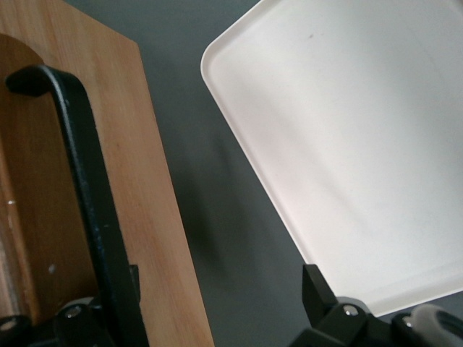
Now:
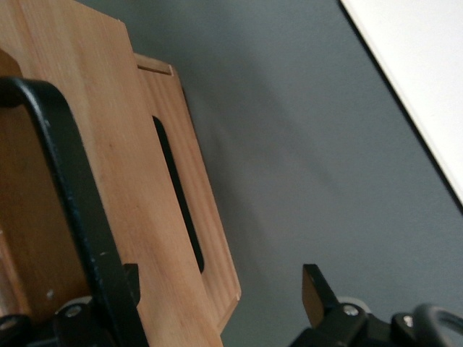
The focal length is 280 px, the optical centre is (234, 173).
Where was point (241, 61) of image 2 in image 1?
hidden
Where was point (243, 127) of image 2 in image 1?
hidden
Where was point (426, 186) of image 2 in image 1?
[279, 234]
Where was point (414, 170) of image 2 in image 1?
[269, 220]
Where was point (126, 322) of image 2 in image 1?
on the gripper
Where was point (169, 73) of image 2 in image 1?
hidden
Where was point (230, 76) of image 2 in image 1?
hidden
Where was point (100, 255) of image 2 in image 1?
on the gripper
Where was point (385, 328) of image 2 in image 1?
on the gripper
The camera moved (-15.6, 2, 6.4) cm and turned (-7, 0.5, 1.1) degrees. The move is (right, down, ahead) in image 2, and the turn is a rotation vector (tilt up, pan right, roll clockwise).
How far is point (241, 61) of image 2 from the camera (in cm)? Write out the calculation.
Match in image 1: hidden, so can't triangulate
Depth by eye ≈ 35.1 cm
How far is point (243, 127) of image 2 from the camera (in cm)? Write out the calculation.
Match in image 1: hidden, so can't triangulate
Depth by eye ≈ 36.6 cm
